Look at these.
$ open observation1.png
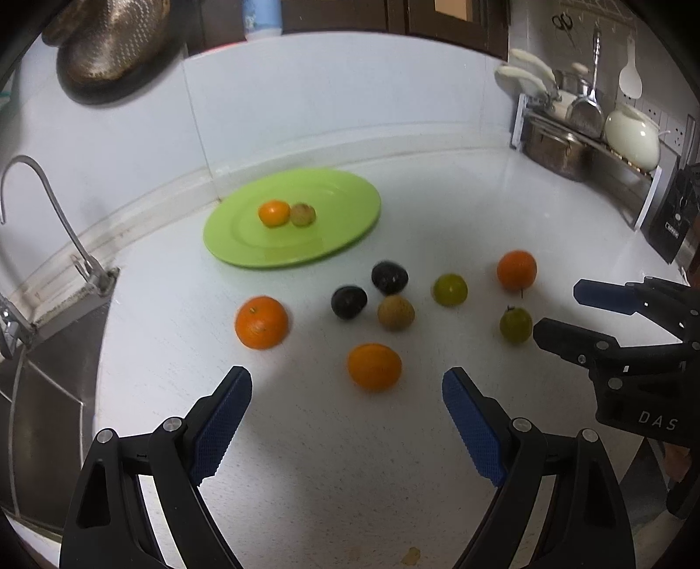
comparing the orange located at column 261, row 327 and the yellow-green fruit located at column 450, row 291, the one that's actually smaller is the yellow-green fruit.
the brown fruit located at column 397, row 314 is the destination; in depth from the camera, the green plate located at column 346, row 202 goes closer
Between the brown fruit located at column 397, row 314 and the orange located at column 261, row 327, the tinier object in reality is the brown fruit.
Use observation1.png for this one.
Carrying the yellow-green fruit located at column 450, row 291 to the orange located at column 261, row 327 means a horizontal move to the left in the frame.
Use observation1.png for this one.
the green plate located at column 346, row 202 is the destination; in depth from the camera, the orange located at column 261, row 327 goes farther
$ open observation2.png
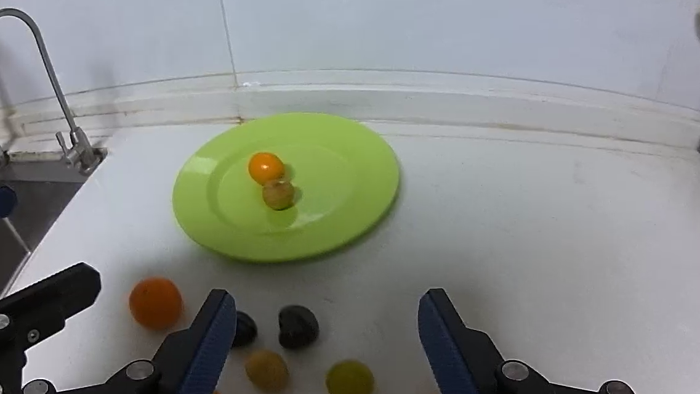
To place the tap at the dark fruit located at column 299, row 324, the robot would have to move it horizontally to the right in the image.
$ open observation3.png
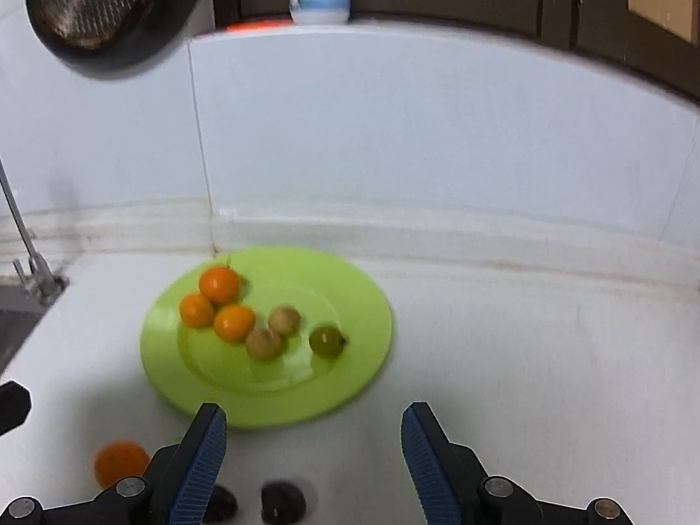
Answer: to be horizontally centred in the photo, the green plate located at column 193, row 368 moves right.
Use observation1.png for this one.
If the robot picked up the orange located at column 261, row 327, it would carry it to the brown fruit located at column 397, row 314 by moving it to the right in the frame.
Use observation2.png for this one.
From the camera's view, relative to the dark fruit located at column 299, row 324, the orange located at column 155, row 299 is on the left.
